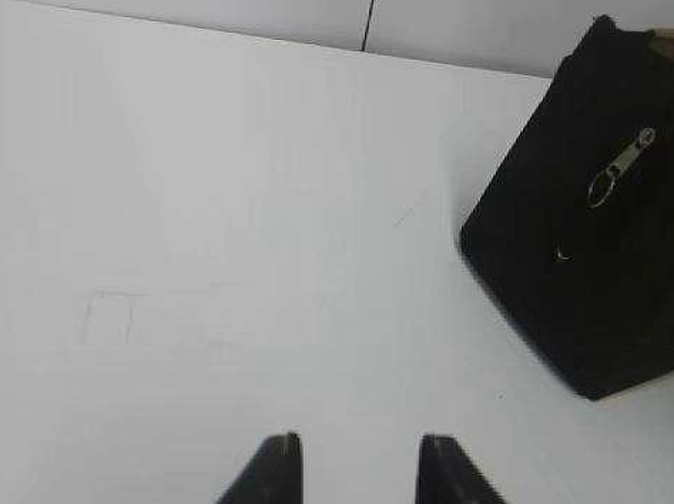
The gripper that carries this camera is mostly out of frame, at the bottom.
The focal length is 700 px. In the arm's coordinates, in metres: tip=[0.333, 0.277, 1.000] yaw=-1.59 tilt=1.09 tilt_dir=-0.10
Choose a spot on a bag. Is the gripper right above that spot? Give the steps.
Bag: pixel (633, 231)
Where the gripper would land: below the picture
Offset right in the picture ~ 0.173 m
Offset up in the picture ~ 0.228 m
Picture right, in the arm's axes = (cos(yaw), sin(yaw)) = (cos(-1.59), sin(-1.59)) = (-0.019, -1.000)
Picture up, in the arm's axes = (-sin(yaw), cos(yaw)) = (1.000, -0.019)
Move = offset right * picture right + offset up * picture up = 0.173 * (-0.019, -1.000) + 0.228 * (1.000, -0.019) = (0.225, -0.177) m
Goal = tip + move = (0.333, 0.277) + (0.225, -0.177) = (0.558, 0.100) m
Length of the move = sqrt(0.225**2 + (-0.177)**2) = 0.286 m
Lined up (within 0.02 m)? 0.286 >= 0.02, so no
